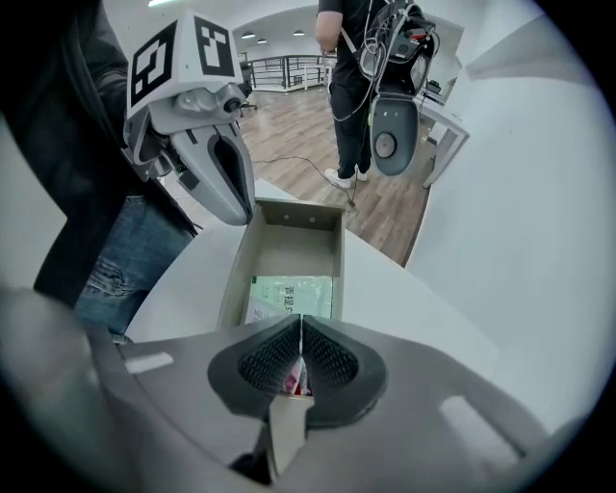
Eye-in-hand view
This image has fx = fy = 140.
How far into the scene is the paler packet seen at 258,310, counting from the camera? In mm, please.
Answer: The camera is 155 mm from the paler packet seen at 258,310.
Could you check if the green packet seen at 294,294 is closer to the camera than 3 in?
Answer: No.
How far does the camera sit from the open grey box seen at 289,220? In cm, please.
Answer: Approximately 19.4 cm.
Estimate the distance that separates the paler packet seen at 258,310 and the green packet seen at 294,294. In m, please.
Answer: My estimate is 0.046 m.
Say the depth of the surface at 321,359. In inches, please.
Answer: I'd say 2.9 in.
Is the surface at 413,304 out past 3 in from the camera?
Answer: Yes.
